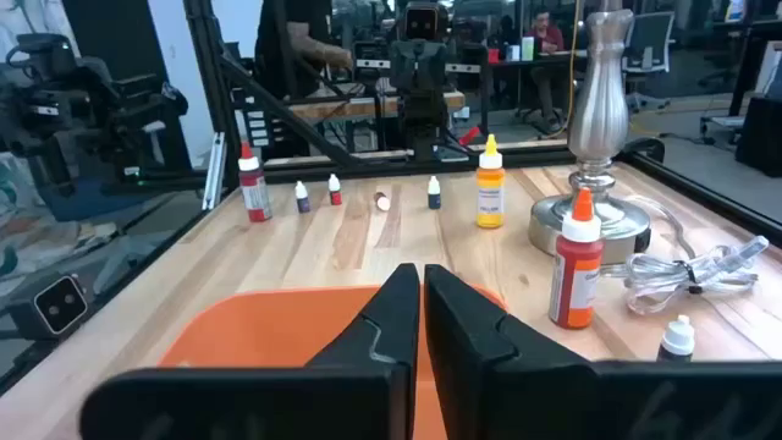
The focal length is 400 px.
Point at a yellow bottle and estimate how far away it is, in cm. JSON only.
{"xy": [490, 171], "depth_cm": 49.1}
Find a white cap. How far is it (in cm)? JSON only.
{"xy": [679, 334], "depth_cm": 26.6}
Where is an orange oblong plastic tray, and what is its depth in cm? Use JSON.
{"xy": [248, 334], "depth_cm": 28.0}
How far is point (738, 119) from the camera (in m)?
3.329
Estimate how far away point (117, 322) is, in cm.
39.7
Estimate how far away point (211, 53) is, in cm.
67.0
